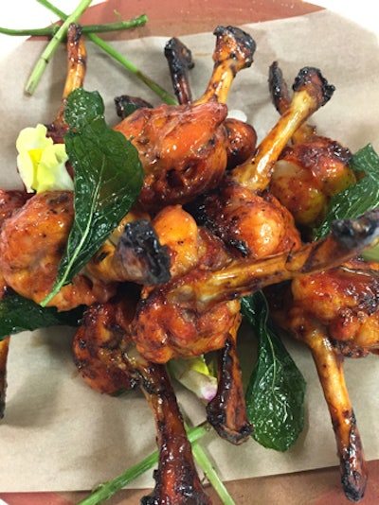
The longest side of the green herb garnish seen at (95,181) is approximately 3 in.
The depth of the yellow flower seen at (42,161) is 14 in.
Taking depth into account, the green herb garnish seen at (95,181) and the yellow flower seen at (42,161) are 2 in apart.
